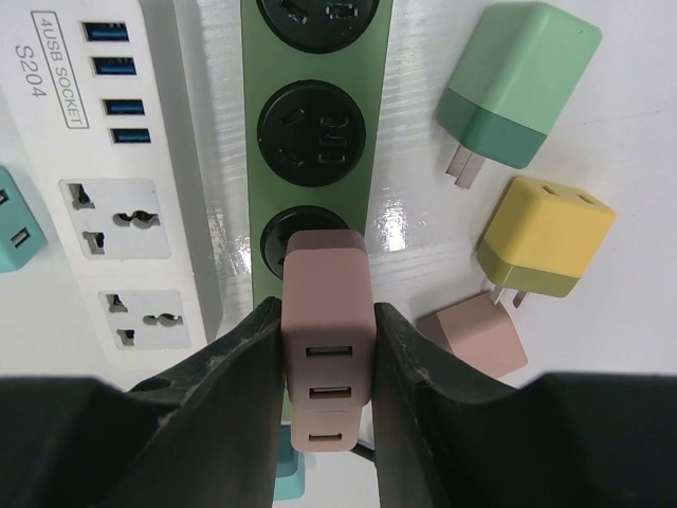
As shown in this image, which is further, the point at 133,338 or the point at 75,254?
the point at 133,338

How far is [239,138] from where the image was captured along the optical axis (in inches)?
6.64

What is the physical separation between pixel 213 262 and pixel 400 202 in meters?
0.09

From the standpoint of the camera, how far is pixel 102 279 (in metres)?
0.17

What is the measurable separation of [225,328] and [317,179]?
11.2cm

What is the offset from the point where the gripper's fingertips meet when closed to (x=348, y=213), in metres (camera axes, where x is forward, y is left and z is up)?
(0.009, -0.007, 0.033)

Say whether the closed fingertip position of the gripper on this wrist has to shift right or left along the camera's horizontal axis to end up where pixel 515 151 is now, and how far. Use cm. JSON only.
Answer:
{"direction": "right", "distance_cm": 6.1}

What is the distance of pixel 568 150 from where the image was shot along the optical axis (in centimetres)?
17.8

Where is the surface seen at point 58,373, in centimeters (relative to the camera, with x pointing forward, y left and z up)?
(23.6, 15.9, -7.0)

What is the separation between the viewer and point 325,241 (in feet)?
0.45

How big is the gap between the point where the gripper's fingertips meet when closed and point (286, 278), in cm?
3.0

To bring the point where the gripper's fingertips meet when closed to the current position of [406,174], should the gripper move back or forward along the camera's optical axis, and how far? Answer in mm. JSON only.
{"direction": "forward", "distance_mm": 31}

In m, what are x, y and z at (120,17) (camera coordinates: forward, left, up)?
(0.120, 0.063, 0.068)

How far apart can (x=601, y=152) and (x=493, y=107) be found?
8.5 cm

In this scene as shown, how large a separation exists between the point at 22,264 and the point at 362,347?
15.5cm

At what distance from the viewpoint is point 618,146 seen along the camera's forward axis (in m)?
0.18

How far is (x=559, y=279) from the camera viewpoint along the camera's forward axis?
0.597 ft

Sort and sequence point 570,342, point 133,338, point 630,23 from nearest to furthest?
point 630,23, point 133,338, point 570,342

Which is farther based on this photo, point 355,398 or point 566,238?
point 566,238

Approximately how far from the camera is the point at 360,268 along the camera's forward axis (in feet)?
0.41

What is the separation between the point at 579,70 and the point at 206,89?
12.7 centimetres

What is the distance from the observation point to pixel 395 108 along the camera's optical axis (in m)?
0.17

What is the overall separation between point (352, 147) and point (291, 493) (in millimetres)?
231

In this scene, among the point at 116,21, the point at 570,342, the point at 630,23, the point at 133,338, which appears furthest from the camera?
the point at 570,342

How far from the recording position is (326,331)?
0.355ft

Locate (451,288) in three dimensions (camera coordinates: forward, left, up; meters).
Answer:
(0.216, -0.060, -0.020)

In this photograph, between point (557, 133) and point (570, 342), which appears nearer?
point (557, 133)
